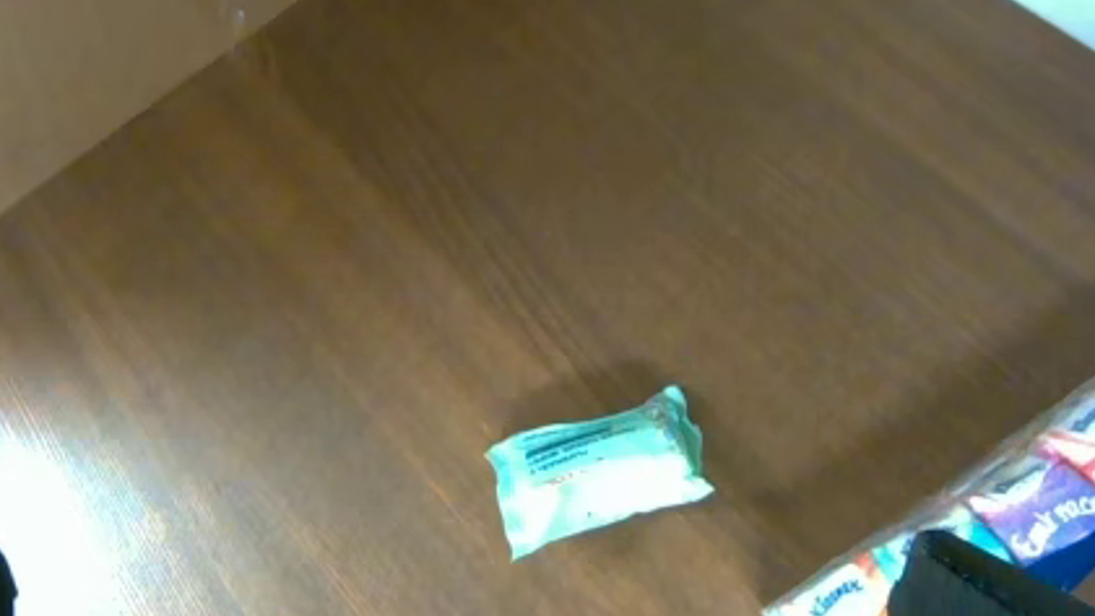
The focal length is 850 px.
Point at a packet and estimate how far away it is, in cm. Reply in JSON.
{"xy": [591, 474], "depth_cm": 44.3}
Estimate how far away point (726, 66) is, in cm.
59.2
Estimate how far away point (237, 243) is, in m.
0.573
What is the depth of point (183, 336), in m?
0.549
